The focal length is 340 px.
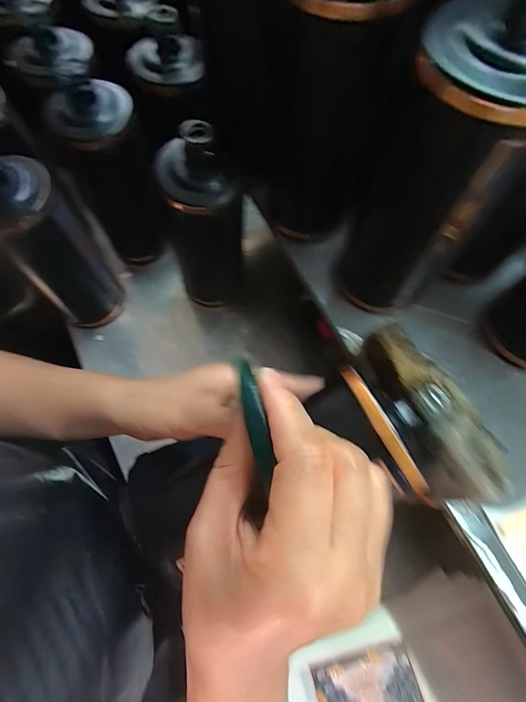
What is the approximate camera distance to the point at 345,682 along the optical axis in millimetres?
291

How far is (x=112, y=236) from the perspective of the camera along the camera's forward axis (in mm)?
495

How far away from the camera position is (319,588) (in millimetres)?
97

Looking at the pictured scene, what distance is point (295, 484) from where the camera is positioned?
0.106 m

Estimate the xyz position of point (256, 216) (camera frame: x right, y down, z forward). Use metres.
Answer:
(-0.011, -0.144, 0.396)

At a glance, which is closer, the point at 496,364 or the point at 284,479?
the point at 284,479

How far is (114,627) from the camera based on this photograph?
8.04 inches

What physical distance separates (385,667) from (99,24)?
0.729m

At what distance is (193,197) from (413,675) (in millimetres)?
491

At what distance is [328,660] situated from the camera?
0.978ft

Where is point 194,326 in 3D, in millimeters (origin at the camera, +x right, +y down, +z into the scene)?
(-95, -29, 457)

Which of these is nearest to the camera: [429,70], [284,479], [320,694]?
[284,479]

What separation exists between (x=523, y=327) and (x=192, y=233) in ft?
1.238

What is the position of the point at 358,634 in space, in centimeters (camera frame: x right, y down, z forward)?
(9.3, 28.1, 30.7)

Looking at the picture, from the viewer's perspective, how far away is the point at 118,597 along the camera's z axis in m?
0.220

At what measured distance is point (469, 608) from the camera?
0.319m

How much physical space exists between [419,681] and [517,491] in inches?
8.60

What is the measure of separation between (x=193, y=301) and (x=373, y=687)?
1.536 ft

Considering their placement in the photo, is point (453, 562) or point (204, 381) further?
point (453, 562)

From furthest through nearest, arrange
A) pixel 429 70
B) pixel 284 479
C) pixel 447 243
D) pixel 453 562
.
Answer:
pixel 453 562, pixel 447 243, pixel 429 70, pixel 284 479

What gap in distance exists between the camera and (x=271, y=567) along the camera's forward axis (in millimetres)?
99

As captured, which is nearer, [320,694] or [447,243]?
[447,243]

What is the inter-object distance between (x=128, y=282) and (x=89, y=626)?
40.1 centimetres
